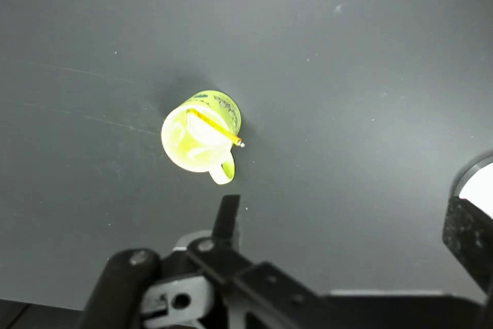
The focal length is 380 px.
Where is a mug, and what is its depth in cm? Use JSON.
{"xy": [194, 140], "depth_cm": 47.2}
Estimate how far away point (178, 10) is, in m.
0.501
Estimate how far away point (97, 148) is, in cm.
58.7
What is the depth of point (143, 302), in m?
0.096
